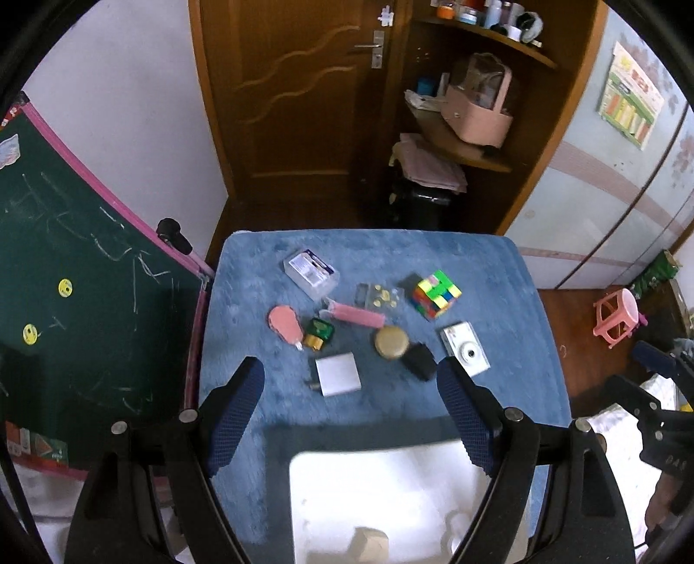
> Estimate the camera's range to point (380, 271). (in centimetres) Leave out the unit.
47.7
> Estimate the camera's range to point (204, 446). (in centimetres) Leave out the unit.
6.1
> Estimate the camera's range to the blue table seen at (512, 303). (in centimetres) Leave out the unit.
45.7
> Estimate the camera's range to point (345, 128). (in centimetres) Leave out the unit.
111.4
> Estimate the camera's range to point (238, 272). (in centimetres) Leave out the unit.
45.7
